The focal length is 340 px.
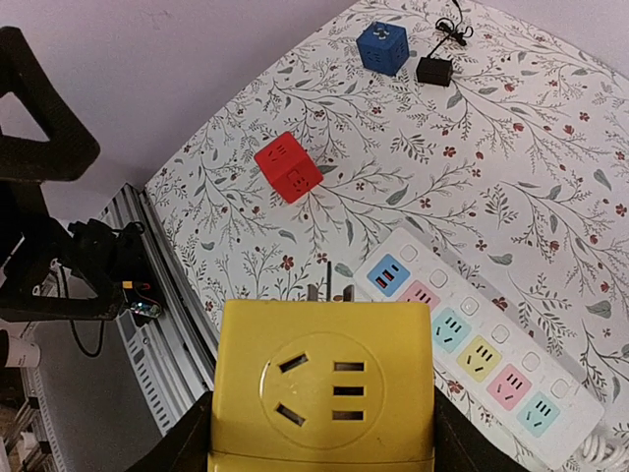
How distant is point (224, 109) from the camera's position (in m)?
0.589

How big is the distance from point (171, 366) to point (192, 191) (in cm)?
28.4

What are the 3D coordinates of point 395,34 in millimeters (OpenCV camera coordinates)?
(118, -295, 428)

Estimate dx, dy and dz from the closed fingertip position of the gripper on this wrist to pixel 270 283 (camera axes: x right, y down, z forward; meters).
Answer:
(-0.058, 0.010, 0.324)

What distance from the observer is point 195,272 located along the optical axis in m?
0.468

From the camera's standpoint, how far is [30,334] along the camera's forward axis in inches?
23.80

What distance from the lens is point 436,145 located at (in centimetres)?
40.4

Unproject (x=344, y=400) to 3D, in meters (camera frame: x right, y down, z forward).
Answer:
(0.007, 0.041, 0.075)

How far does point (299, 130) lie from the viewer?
1.634ft

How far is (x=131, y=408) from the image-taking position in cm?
42.2

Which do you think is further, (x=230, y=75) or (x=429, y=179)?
(x=230, y=75)

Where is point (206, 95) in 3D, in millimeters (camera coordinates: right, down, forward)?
(-219, -277, 611)

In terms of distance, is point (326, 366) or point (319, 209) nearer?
point (326, 366)

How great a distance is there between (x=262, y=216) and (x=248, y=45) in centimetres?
37.9

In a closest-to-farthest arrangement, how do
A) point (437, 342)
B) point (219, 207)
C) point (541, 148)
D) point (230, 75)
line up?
point (437, 342), point (541, 148), point (219, 207), point (230, 75)

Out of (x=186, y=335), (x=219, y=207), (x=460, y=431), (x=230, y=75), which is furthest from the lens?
(x=230, y=75)

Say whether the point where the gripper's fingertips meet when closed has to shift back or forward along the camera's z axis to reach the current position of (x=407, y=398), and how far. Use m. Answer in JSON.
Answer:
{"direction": "back", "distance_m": 0.019}

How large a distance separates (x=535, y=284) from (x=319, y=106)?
0.394m

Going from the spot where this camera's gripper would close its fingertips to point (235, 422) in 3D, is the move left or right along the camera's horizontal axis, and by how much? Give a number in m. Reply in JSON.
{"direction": "left", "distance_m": 0.021}

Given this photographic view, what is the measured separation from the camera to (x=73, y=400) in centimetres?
47.6

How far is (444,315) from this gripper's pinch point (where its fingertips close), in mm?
243

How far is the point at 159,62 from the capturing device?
50.7cm

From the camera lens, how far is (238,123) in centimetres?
55.7

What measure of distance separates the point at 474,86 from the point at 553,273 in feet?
0.930

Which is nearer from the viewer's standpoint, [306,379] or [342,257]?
[306,379]

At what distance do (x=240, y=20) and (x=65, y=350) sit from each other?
0.748 metres

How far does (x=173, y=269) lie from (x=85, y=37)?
0.419 meters
